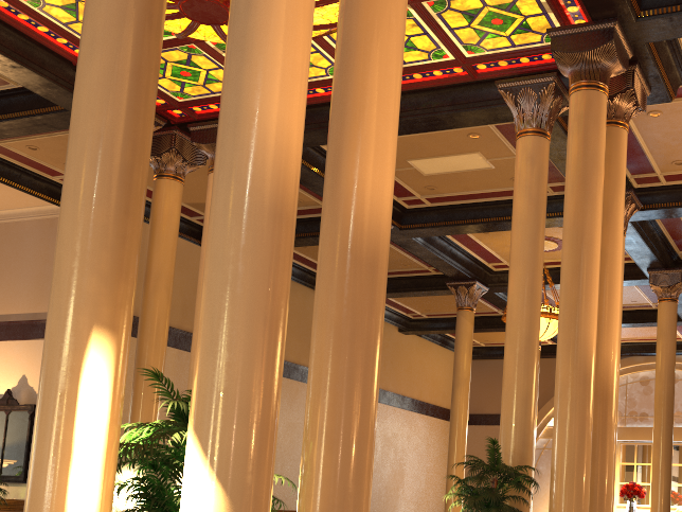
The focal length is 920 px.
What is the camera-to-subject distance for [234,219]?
3.86 m

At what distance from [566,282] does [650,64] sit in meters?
2.54

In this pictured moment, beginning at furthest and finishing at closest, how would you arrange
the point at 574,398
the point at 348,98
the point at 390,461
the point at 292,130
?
the point at 390,461, the point at 574,398, the point at 348,98, the point at 292,130

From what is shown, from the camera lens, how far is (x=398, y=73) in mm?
4902

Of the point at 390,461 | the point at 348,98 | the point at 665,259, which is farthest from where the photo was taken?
the point at 390,461

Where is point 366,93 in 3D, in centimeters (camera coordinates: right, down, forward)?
(13, -79, 477)

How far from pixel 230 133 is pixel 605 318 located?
5.65 meters

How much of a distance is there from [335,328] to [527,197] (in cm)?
540

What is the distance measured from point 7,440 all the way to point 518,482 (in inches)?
422

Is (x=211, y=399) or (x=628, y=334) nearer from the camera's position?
(x=211, y=399)

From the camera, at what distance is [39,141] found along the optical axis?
13.8 meters

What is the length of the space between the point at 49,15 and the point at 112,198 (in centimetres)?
658

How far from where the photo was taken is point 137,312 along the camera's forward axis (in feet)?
51.3

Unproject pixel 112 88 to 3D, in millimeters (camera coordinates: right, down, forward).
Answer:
(-994, -716, 4456)

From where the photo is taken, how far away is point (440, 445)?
82.3 feet

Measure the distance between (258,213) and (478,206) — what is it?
1079 cm

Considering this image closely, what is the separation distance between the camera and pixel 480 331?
22.5 metres

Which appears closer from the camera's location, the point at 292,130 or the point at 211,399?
the point at 211,399

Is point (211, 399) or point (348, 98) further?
point (348, 98)

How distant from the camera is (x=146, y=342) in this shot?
11.5m

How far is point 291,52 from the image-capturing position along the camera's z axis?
4.08 meters

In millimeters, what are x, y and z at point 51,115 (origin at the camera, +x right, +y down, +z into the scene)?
(-3383, -1601, 12017)

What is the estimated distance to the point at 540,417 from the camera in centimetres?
2511
